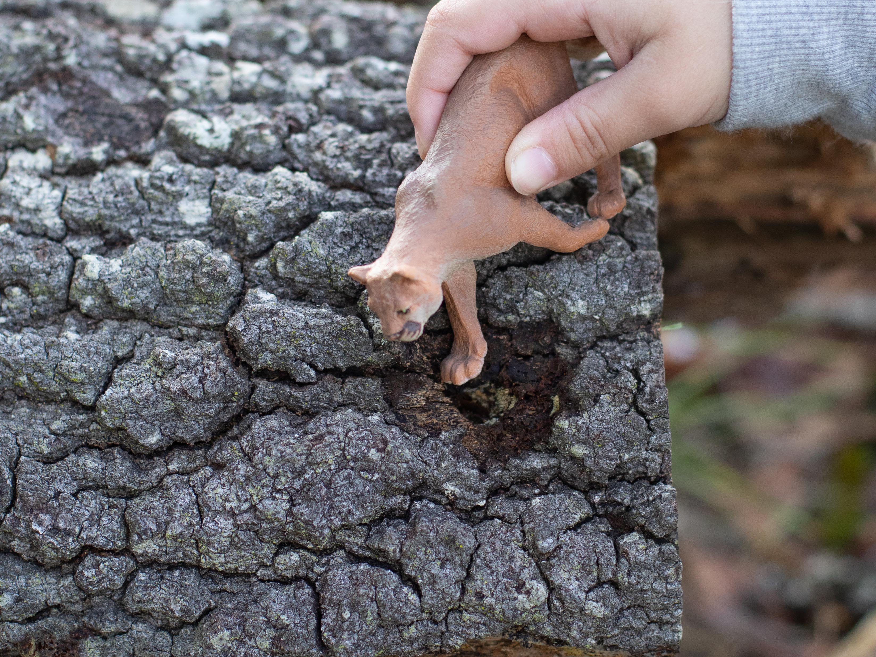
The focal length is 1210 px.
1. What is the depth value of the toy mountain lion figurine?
302 mm
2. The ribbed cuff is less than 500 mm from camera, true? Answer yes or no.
yes
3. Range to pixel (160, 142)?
350 mm
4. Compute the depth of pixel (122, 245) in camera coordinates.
335 mm
